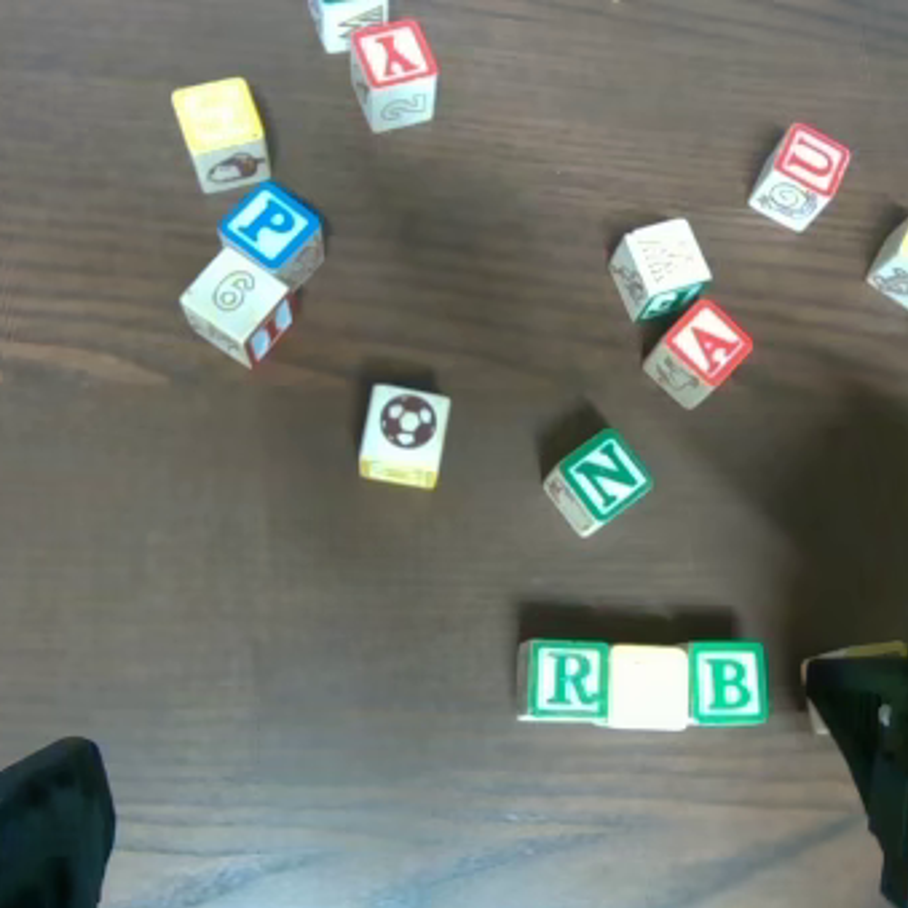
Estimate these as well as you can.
### What would you say the width of the red-faced cube at (705, 346) is (centimeters)?
The red-faced cube at (705, 346): about 4 cm.

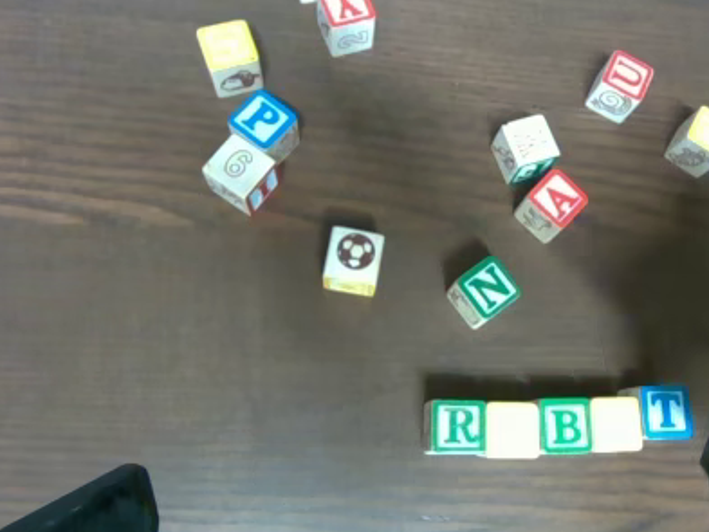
### What would you say the width of the yellow-faced block at (511, 417) is (centimeters)?
The yellow-faced block at (511, 417): about 3 cm.

